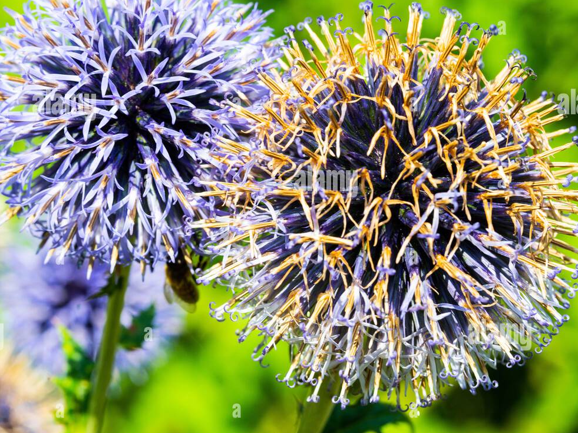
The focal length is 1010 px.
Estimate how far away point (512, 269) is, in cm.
12.7
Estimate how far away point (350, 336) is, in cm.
12.4
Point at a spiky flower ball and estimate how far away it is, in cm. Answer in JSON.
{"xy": [399, 213], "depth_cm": 12.8}
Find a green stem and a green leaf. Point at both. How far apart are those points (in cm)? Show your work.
Green stem: at (106, 351), depth ≈ 14.4 cm
Green leaf: at (75, 376), depth ≈ 15.8 cm
Difference across the image ≈ 1.0 cm
Depth difference = 15.8 − 14.4 = 1.4 cm
Total distance = √(difference across the image² + depth difference²) = √(1.0² + 1.4²) = 1.7 cm
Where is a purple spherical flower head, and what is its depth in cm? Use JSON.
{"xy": [118, 103], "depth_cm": 13.0}
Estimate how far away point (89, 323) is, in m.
0.183
